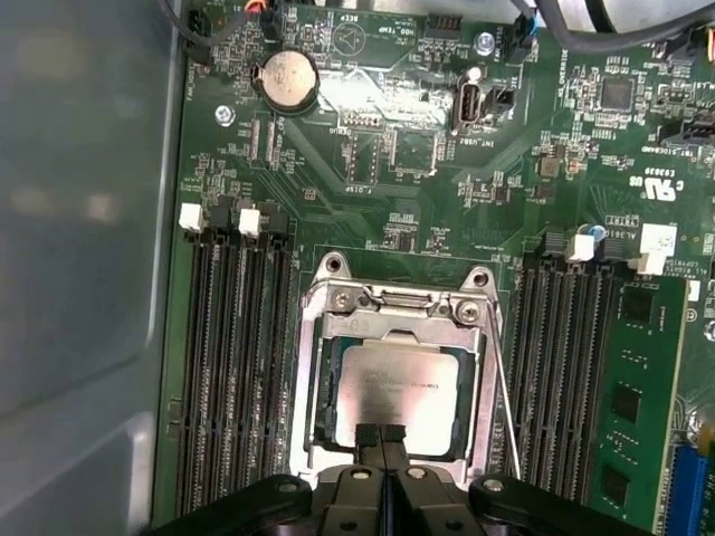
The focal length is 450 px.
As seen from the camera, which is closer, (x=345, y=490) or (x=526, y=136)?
(x=345, y=490)

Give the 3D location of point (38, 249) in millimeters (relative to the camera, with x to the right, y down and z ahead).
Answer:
(-74, -5, 103)

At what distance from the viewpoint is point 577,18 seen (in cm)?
17.6

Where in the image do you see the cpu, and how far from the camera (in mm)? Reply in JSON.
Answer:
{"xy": [400, 385], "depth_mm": 162}

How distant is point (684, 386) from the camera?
169 millimetres

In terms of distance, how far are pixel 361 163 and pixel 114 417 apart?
12.2 cm

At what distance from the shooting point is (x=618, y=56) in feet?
0.54

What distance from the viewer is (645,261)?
0.484ft

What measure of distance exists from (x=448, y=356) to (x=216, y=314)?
0.09 m

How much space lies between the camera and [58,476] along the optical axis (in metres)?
0.12

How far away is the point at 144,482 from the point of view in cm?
17.1

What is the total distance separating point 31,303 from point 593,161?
0.18 metres

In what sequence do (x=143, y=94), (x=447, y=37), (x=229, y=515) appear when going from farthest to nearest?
(x=447, y=37) → (x=143, y=94) → (x=229, y=515)

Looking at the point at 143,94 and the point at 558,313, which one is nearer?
the point at 143,94

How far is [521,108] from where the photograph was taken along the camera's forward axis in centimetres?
16.6

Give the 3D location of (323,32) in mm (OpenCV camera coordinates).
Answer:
(-12, -90, 165)

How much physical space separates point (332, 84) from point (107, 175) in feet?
0.28

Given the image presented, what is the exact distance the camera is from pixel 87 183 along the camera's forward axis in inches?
4.69
